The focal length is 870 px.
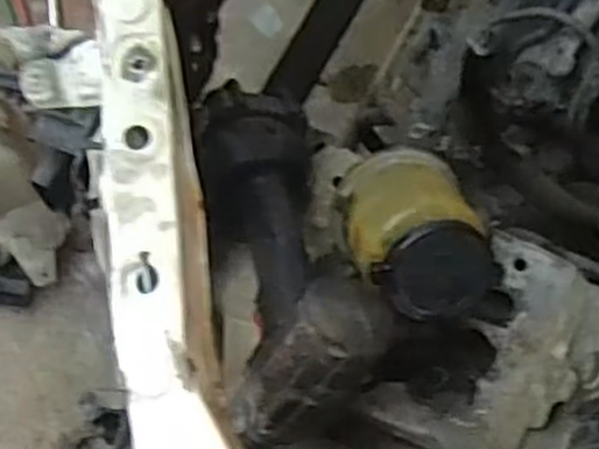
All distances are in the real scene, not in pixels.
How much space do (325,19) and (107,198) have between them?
753 millimetres

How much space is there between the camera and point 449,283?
523 millimetres

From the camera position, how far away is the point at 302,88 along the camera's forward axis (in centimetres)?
113.1

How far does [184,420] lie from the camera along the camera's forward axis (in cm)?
40.4

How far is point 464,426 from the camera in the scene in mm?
627

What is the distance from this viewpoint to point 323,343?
1.632 feet

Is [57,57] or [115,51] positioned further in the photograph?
[57,57]

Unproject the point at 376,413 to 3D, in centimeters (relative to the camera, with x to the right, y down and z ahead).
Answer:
(5.5, 13.5, 62.1)

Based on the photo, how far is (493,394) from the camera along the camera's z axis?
0.635m

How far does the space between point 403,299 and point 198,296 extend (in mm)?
131

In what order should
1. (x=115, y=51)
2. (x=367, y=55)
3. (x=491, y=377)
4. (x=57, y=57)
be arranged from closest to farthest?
(x=115, y=51), (x=57, y=57), (x=491, y=377), (x=367, y=55)

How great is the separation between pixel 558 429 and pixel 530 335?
0.070 m

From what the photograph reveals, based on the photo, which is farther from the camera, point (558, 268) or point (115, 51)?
point (558, 268)

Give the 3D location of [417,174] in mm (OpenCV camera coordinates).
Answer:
(72, -30, 563)

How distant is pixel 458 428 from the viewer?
24.29 inches

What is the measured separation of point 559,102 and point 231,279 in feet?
1.032

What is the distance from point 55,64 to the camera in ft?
1.774

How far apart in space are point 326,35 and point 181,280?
0.759 metres

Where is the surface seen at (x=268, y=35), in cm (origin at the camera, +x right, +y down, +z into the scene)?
(-5.4, -30.2, 146.5)

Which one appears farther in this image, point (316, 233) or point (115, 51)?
point (316, 233)

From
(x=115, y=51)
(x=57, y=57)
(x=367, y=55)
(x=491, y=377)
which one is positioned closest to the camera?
(x=115, y=51)

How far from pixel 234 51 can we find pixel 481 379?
2.994ft

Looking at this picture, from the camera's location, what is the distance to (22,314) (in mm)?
1285
